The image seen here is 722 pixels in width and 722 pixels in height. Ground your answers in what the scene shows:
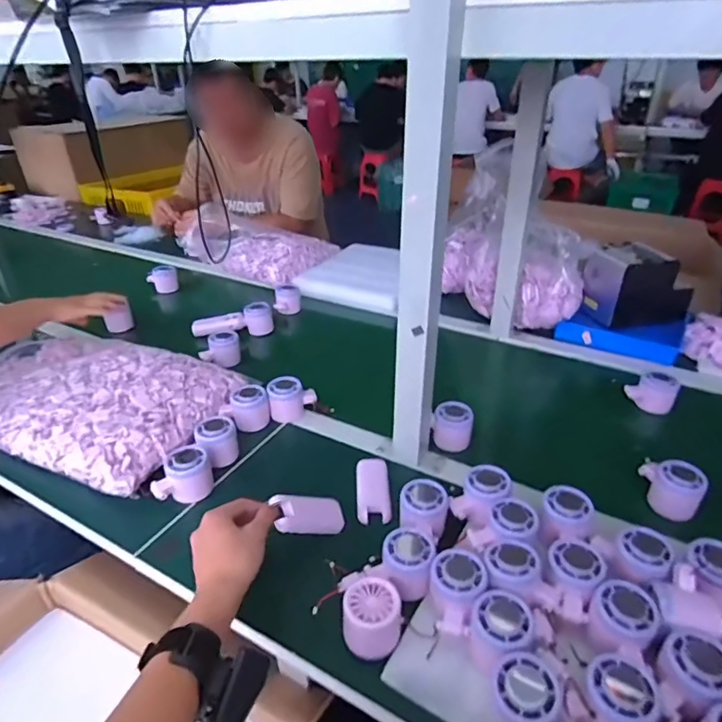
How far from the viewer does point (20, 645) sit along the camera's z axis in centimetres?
62.7

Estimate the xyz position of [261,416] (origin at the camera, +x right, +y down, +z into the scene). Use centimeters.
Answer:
(-15.7, 8.7, 80.2)

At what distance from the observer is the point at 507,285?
1.015 m

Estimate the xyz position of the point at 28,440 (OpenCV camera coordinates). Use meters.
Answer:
(-0.477, 0.113, 0.729)

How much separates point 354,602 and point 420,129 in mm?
468

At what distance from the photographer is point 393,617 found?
0.476 meters

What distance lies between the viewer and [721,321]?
41.91 inches

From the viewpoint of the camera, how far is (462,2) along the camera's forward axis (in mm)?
473

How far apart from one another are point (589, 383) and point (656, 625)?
63.2 cm

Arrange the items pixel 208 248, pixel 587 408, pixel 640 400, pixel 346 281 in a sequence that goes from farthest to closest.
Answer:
pixel 208 248
pixel 346 281
pixel 587 408
pixel 640 400

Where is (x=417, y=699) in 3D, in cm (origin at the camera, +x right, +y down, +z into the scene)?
(5.2, 31.0, 46.5)

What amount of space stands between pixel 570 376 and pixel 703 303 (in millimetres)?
751

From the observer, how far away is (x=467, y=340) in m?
1.135

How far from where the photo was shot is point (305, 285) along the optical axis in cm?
129.4

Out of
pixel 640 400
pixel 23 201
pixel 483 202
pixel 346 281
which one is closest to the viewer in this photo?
pixel 640 400

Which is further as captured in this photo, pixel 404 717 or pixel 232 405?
pixel 232 405

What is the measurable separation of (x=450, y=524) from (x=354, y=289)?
32.44 inches

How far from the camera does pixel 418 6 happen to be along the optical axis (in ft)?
1.534

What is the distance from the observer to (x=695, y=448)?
87.9cm

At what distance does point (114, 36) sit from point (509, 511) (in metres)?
0.861

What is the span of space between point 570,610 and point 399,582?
6.69 inches

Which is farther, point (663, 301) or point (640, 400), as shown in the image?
point (663, 301)
